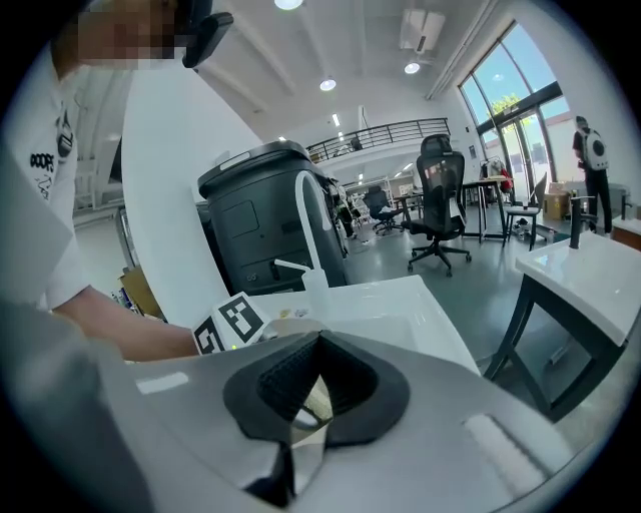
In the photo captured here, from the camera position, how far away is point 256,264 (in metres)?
0.605

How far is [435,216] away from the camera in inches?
41.67

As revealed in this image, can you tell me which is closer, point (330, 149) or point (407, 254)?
point (407, 254)

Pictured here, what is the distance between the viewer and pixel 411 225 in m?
1.303

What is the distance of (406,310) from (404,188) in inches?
248.61

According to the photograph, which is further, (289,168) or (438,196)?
(438,196)

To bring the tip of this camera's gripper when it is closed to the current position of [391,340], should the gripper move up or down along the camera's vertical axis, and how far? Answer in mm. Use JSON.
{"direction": "down", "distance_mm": 111}

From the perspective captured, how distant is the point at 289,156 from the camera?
1.683ft

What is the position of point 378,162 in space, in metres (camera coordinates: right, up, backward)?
(2.119, 3.494, -4.907)

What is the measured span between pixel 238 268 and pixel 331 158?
5661 millimetres

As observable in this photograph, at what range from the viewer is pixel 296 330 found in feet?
1.113

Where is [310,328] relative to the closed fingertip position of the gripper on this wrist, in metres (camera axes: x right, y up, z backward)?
(-0.017, -0.114, -0.224)

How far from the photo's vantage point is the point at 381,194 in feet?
10.643

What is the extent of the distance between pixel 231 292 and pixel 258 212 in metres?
0.408

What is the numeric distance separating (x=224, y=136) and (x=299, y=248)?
7.907 ft

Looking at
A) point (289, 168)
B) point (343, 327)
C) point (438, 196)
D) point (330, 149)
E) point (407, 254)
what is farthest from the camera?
point (330, 149)

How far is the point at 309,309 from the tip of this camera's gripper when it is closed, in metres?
0.304

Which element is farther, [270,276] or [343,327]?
[270,276]

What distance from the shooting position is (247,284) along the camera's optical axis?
63.1cm

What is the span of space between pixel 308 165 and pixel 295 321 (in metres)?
0.581

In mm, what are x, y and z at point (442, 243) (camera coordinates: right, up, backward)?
(1407, 146, -1480)

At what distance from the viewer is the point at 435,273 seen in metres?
1.227

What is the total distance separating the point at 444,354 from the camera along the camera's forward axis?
16.8cm

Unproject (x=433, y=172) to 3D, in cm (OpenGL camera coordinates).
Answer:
(85.2, 63.8, -90.7)

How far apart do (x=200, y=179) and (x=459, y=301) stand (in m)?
1.633

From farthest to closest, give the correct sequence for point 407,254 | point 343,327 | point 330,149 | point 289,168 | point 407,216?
point 330,149 → point 407,254 → point 407,216 → point 289,168 → point 343,327

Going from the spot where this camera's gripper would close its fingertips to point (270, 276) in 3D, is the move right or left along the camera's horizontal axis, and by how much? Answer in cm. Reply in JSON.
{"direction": "left", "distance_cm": 20.4}
